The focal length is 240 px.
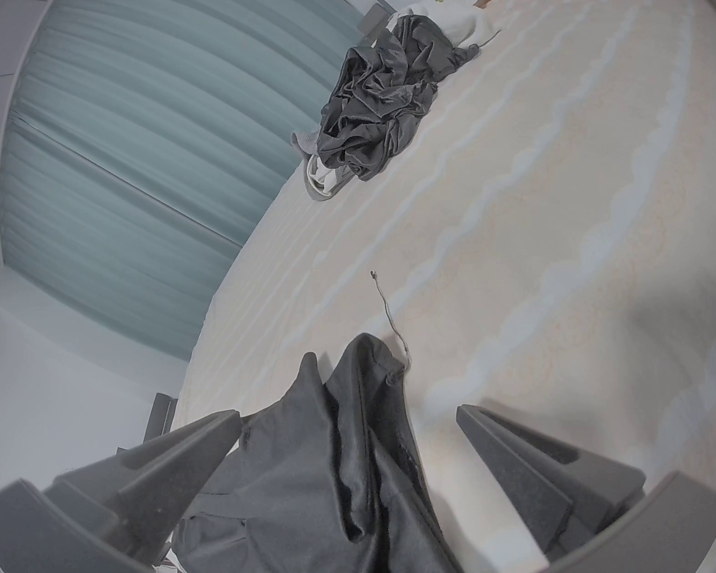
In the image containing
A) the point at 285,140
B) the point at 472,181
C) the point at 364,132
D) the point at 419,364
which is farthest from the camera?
the point at 285,140

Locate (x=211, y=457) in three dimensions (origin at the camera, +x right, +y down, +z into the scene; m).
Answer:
(-0.050, 0.059, 0.062)

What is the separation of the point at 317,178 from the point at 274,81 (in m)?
1.277

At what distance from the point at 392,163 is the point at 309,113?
1.354 metres

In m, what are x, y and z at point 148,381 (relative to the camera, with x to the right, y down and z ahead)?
(-2.109, 0.948, 1.756)

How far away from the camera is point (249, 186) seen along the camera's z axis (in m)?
1.404

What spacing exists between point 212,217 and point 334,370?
1705 millimetres

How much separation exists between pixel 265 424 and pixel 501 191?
0.283 metres

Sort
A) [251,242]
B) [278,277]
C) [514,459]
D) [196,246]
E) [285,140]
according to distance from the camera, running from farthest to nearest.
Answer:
[196,246], [285,140], [251,242], [278,277], [514,459]

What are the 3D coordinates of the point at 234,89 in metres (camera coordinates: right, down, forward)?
(-0.690, -1.148, 1.024)

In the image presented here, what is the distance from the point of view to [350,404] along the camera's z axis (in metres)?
0.137

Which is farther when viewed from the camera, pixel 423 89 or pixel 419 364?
pixel 423 89

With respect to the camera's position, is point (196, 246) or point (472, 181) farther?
point (196, 246)

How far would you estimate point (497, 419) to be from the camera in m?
0.082

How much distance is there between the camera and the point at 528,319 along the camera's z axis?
9.7 cm

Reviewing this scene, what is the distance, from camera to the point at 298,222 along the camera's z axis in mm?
501

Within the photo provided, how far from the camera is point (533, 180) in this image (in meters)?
0.124

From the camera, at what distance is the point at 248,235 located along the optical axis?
1.600 m

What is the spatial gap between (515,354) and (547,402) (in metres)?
0.026

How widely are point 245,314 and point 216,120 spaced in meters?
1.356

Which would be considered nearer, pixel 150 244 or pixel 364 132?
pixel 364 132

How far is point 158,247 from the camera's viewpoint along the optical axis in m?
1.426

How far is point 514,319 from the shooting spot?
10.2cm
